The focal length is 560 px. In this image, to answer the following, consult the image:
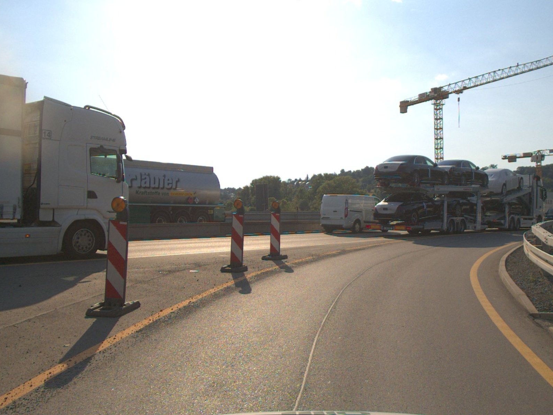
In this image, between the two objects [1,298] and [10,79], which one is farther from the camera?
[10,79]

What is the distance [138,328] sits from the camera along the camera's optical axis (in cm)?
673

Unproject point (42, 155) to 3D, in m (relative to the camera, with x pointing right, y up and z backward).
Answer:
(-5.52, 1.17, -13.37)

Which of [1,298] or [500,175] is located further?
[500,175]

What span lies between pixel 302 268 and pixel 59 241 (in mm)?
5914

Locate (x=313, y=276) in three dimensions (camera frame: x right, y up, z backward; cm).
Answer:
(76, -136, -1146)

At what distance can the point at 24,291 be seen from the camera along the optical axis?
9253 millimetres

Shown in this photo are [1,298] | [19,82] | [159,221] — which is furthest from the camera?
[159,221]

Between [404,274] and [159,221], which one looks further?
[159,221]

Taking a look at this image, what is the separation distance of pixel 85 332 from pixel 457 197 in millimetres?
26618

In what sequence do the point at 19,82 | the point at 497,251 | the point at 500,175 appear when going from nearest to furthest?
the point at 19,82
the point at 497,251
the point at 500,175

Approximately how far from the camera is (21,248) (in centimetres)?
1300

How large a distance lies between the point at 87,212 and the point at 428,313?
31.2 ft

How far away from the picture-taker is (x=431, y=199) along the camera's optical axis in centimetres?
2829

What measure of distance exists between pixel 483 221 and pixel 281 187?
21.3 meters

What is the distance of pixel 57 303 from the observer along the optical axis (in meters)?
8.31

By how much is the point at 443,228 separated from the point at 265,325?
2323 centimetres

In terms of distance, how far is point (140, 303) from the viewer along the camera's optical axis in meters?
7.90

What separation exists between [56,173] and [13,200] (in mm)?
1183

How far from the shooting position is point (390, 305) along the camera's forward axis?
8.50 meters

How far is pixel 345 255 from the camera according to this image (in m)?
16.2

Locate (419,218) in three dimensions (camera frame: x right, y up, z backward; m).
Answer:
(7.70, -0.57, -29.78)

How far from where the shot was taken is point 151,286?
992 cm
